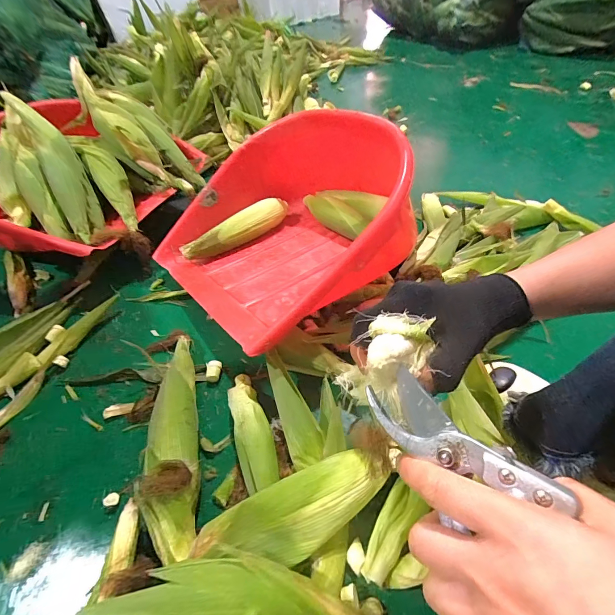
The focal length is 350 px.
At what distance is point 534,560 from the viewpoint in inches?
5.69

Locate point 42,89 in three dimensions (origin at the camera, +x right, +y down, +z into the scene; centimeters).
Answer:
(-82.9, -68.9, 111.5)

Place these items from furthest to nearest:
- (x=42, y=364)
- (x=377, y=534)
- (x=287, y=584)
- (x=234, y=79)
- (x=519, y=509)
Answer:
(x=234, y=79), (x=42, y=364), (x=377, y=534), (x=287, y=584), (x=519, y=509)

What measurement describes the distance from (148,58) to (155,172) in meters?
0.986

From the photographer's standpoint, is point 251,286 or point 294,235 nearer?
point 251,286

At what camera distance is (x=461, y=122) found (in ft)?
3.760

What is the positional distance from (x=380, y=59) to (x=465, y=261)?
1.552 meters

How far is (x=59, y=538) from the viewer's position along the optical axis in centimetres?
46.9

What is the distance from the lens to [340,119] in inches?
27.02

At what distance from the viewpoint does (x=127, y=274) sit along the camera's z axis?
2.644 ft

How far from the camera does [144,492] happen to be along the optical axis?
0.423m

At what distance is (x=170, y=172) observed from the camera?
0.850 m

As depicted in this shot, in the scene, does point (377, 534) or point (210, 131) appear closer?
point (377, 534)

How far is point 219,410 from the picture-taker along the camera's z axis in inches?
22.24

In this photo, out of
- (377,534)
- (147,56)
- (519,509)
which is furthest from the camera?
(147,56)

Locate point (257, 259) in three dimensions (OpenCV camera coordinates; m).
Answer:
(-0.105, -0.103, 0.740)

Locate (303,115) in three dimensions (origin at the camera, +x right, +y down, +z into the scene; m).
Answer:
(-0.007, -0.410, 0.726)

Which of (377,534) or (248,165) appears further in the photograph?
(248,165)

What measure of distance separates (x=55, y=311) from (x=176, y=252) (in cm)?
25.2

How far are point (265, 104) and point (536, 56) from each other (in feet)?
4.361

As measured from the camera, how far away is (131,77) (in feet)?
4.527

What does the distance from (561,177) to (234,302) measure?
2.984 ft

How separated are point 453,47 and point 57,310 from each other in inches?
79.54
